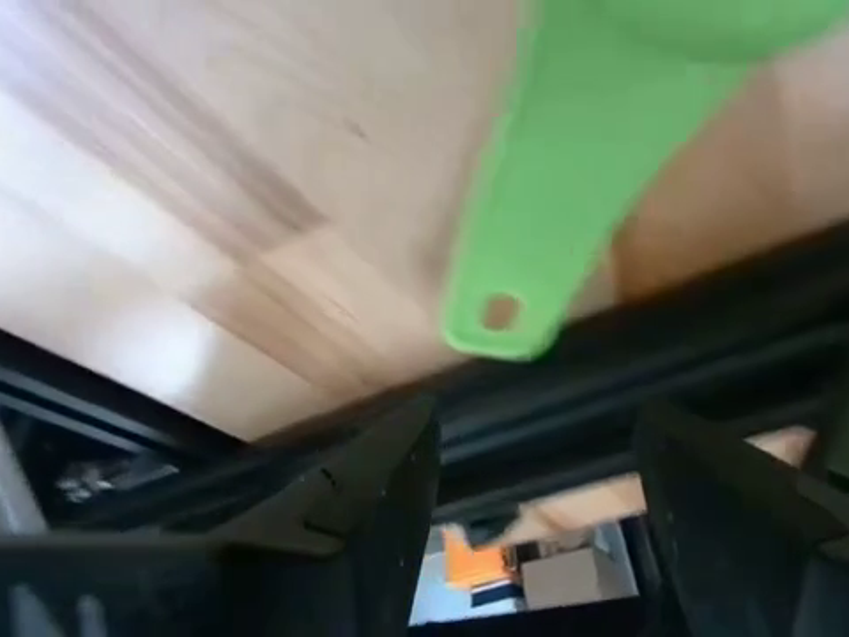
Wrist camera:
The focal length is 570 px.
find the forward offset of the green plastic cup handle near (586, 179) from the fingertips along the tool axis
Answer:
21 millimeters.
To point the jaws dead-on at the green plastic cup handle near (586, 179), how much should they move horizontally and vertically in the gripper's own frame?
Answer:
Right 10 millimeters / up 41 millimeters.
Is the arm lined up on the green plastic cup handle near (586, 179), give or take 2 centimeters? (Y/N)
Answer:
N.
